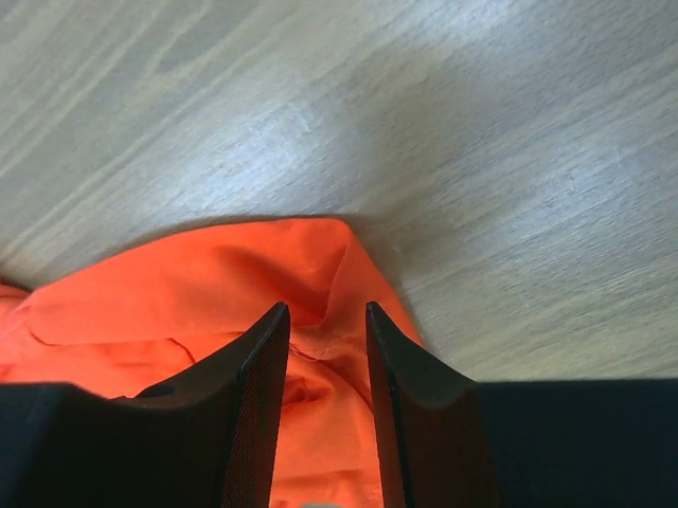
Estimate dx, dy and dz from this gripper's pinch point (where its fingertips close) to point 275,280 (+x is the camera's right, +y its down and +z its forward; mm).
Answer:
(-20, -10, 13)

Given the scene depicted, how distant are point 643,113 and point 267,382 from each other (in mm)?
139

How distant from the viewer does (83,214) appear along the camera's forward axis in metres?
0.18

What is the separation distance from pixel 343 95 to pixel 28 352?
7.10 inches

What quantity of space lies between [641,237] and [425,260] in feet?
0.25

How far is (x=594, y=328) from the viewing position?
15.9 centimetres

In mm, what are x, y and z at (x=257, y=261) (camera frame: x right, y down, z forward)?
(-32, 2, 160)

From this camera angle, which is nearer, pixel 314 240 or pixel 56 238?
pixel 314 240

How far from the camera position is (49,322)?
176mm

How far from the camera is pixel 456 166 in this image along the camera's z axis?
14.6cm

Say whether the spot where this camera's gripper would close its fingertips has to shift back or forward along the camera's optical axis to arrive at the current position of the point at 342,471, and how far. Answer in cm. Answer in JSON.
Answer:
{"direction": "forward", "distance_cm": 3.0}

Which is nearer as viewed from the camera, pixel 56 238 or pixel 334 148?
pixel 334 148

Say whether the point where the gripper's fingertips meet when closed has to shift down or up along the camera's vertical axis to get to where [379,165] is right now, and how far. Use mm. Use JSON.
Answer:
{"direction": "up", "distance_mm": 52}

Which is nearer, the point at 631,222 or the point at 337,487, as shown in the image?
the point at 631,222

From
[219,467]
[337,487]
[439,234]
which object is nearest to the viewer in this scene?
[219,467]

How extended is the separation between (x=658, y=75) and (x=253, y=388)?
0.15 metres

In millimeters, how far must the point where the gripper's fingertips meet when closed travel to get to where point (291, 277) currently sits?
21

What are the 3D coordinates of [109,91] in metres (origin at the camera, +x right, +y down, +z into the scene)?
(-0.089, -0.063, 0.158)

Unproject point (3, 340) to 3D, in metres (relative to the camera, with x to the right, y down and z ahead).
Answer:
(-0.153, 0.038, 0.186)

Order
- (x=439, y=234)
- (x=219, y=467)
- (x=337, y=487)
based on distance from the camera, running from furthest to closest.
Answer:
(x=337, y=487), (x=439, y=234), (x=219, y=467)

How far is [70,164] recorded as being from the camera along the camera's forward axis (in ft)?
0.57

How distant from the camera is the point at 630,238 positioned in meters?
0.14

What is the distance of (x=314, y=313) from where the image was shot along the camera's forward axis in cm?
16.5

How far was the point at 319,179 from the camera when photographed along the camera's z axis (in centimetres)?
15.6

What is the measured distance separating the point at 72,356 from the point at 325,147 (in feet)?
0.48

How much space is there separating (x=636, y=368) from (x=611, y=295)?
3.5 cm

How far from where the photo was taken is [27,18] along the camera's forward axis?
6.03 inches
